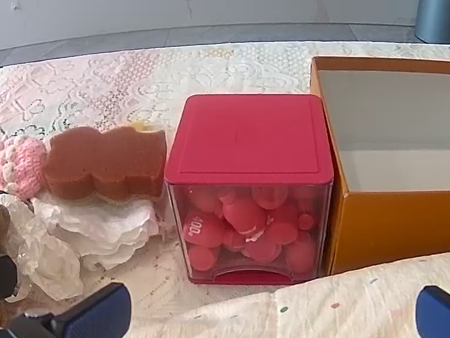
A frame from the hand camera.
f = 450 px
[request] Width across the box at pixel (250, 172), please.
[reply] Best guess: 10.9 cm.
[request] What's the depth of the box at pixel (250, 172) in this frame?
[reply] 29.5 cm.
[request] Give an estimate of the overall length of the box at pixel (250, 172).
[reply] My estimate is 15.4 cm.
